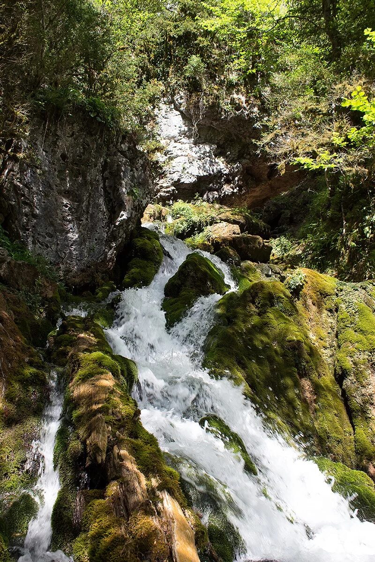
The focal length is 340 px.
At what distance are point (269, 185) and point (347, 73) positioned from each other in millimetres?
9355

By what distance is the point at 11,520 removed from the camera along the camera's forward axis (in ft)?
9.93

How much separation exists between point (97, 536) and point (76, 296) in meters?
7.11

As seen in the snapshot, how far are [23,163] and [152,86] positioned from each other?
1265 cm

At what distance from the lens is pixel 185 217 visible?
54.9 ft

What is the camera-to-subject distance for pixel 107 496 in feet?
9.29

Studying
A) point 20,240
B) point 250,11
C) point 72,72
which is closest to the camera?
point 20,240

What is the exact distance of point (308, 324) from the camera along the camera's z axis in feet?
27.5

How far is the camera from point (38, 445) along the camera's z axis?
3.74 m

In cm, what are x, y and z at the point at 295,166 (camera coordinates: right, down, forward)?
(578, -613, 1809)

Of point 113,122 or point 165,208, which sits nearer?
point 113,122

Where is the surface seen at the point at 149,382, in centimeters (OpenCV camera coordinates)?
(-67, 181, 602)

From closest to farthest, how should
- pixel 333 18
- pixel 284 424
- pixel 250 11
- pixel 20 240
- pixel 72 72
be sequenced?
1. pixel 284 424
2. pixel 20 240
3. pixel 72 72
4. pixel 333 18
5. pixel 250 11

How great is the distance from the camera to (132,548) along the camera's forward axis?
2439mm

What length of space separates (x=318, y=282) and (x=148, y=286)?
205 inches

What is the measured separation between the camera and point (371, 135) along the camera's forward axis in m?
9.61

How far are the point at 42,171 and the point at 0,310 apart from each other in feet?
16.3

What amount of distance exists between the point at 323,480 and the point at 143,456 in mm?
3593

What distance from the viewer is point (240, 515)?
3.89m

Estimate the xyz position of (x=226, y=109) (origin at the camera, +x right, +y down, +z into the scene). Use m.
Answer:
(2.10, -9.32, 18.34)

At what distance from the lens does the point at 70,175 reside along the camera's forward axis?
30.3 feet

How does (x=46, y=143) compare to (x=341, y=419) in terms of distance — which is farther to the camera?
(x=46, y=143)
